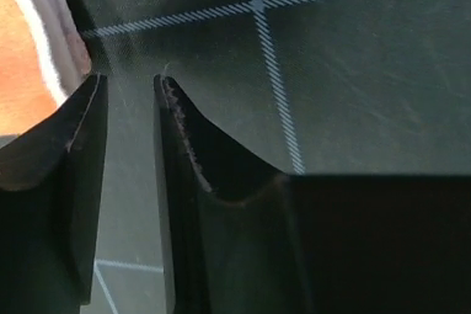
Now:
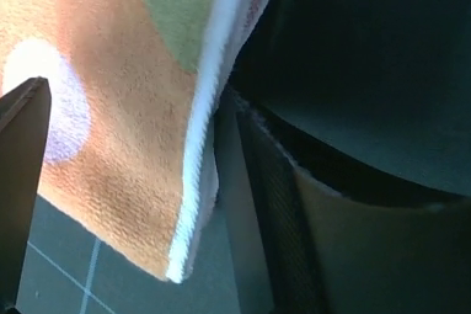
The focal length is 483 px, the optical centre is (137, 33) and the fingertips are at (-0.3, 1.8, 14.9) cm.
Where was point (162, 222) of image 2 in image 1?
[26, 58]
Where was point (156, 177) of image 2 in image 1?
[6, 22]
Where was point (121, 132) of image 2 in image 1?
out of view
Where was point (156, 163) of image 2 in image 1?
[1, 6]
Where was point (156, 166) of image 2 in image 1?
[0, 12]
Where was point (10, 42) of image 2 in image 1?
out of view
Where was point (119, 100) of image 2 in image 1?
out of view
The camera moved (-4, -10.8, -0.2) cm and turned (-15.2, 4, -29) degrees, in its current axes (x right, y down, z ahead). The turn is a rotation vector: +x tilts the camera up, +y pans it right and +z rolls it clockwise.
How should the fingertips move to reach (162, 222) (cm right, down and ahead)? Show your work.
In image 1: (26, 58)
Lens distortion: small
With the camera's turn undone = (26, 58) rotated by (15.2, -4, 29) degrees = (21, -137)
Disparity in y = -137 - 222 = -359 px
Pixels from centre = -137 - 33 = -170 px
Depth = (focal length * move down - pixels from centre * move ahead) / disparity = (483 * (-10.8) - (-170) * (-0.2)) / (-359) = (-5216.4 - 34) / (-359) = -5250.4 / (-359) = 14.6 cm
Right of the camera = (x - centre x) * depth / focal length = (162 - 137) * 14.6 / 483 = 0.8 cm
Down from the camera = (y - centre y) * depth / focal length = (222 - 33) * 14.6 / 483 = 5.7 cm
From the fingertips = (right, down, depth) - fingertips = (0.8, 5.7, 14.6) - (-0.3, 1.8, 14.9) = (1.1, 3.9, -0.3) cm
Between the fingers? no
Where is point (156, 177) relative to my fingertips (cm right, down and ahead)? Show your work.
In image 1: (6, 22)
Lens distortion: small
With the camera's turn undone = (6, 22) rotated by (15.2, -4, 29) degrees = (18, -184)
Disparity in y = -184 - 177 = -361 px
Pixels from centre = -184 - 33 = -217 px
Depth = (focal length * move down - pixels from centre * move ahead) / disparity = (483 * (-10.8) - (-217) * (-0.2)) / (-361) = (-5216.4 - 43.4) / (-361) = -5259.8 / (-361) = 14.6 cm
Right of the camera = (x - centre x) * depth / focal length = (156 - 137) * 14.6 / 483 = 0.6 cm
Down from the camera = (y - centre y) * depth / focal length = (177 - 33) * 14.6 / 483 = 4.4 cm
From the fingertips = (right, down, depth) - fingertips = (0.6, 4.4, 14.6) - (-0.3, 1.8, 14.9) = (0.9, 2.6, -0.3) cm
Between the fingers? maybe
